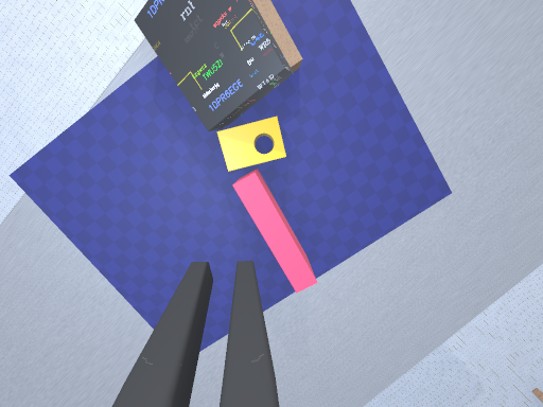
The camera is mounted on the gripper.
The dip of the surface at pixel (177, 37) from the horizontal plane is 21°.
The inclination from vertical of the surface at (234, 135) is 90°.
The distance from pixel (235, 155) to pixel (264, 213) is 0.07 m.
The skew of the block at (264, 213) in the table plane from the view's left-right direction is 61°.
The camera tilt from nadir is 12°.
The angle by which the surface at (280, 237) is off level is 0°.
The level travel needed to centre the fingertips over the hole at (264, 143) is 0.07 m.
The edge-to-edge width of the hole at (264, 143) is 0.02 m.
